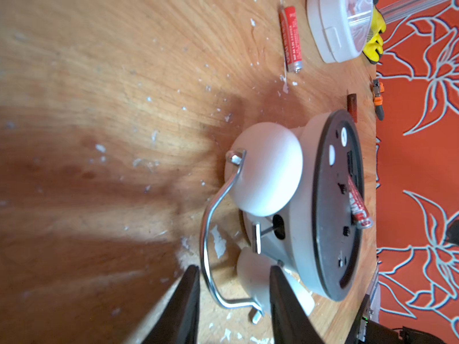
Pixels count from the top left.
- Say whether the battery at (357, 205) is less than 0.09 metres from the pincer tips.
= No
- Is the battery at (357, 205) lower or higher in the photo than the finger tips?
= Higher
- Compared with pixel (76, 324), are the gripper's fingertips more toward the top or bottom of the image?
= Top
